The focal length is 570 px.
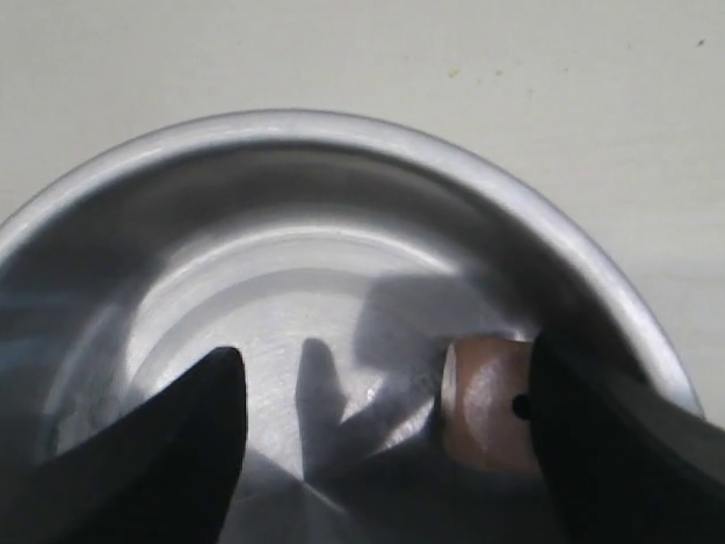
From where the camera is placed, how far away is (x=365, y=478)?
0.158m

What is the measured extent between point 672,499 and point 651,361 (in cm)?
5.4

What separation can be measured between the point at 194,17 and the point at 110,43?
0.096ft

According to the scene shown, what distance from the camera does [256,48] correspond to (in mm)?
183

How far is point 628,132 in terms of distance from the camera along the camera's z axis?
6.63 inches

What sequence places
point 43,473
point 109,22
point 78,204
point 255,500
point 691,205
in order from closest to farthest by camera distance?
1. point 43,473
2. point 255,500
3. point 78,204
4. point 691,205
5. point 109,22

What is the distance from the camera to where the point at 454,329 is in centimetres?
15.9

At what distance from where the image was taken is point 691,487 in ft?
0.211

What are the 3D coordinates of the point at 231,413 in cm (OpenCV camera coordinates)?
(-2.0, 2.1, 8.8)

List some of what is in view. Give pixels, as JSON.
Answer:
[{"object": "die", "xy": [487, 400]}]

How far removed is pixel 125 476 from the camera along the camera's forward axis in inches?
2.76

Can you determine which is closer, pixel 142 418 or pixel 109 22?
pixel 142 418

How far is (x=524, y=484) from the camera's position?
9.6cm

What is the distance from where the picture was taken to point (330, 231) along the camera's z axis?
165 millimetres

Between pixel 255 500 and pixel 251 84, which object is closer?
pixel 255 500

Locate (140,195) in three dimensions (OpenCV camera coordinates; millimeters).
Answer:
(-55, -19, 142)

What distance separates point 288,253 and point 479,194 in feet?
0.216

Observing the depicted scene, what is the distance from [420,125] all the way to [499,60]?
0.105 feet
